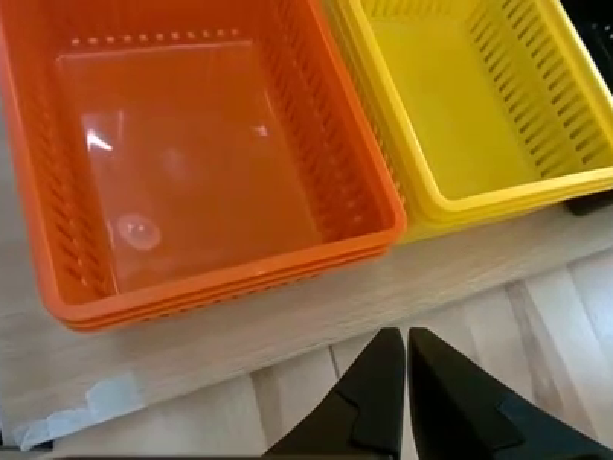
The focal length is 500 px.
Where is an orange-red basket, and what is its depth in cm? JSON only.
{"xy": [206, 188], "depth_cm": 22.2}
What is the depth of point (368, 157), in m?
0.182
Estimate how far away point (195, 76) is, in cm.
23.9
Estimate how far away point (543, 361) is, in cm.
30.4
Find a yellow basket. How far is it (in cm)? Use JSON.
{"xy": [503, 131], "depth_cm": 28.0}
